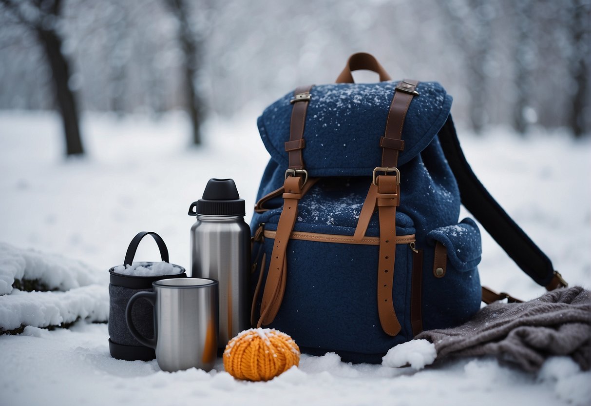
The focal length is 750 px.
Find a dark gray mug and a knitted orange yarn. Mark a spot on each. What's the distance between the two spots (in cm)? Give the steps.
Dark gray mug: at (181, 322), depth ≈ 95.8 cm
Knitted orange yarn: at (260, 355), depth ≈ 93.0 cm
Gap across the image ≈ 10.8 cm
Depth gap = 95.8 − 93.0 = 2.8 cm
Distance = √(gap across the image² + depth gap²) = √(10.8² + 2.8²) = 11.2 cm
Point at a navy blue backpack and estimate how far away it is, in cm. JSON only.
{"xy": [371, 219], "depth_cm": 103.2}
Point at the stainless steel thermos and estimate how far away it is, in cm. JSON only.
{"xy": [222, 253], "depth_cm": 103.1}
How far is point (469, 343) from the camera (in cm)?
93.2
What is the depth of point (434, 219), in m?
1.069
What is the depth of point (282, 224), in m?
1.062
